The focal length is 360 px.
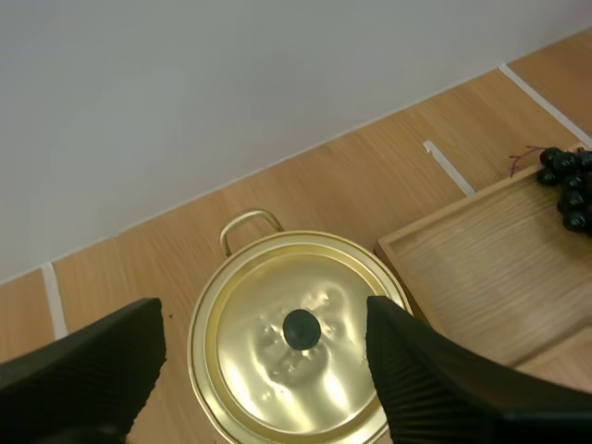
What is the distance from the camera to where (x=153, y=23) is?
0.784 ft

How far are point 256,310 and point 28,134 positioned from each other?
0.702 ft

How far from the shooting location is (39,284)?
38.3 cm

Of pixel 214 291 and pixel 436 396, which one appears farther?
pixel 214 291

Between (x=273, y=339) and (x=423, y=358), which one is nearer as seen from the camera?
(x=423, y=358)

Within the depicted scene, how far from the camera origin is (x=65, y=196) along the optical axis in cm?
32.7

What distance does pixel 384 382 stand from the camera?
0.097 m

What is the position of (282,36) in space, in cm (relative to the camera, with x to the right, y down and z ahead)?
(-1.7, -15.2, 29.4)

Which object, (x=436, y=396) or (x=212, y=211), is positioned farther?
(x=212, y=211)

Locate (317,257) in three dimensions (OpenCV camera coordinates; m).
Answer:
(0.013, 0.031, 0.305)

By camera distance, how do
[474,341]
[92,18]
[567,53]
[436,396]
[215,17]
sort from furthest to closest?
[567,53] > [474,341] > [215,17] > [92,18] > [436,396]

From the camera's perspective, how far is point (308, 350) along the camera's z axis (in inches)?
10.35

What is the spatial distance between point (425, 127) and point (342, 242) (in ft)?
0.752

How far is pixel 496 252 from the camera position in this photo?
359 millimetres

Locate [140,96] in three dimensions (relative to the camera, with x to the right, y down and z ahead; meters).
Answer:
(-0.127, -0.097, 0.279)

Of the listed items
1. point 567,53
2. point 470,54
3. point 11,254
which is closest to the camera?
point 11,254

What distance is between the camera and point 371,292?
289 mm

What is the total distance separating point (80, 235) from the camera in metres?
0.380

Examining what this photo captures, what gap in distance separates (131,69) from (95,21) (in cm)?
3.9

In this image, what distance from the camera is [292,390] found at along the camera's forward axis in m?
0.254

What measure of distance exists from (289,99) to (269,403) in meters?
0.272

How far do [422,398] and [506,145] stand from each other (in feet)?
1.429

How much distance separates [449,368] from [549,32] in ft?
1.905
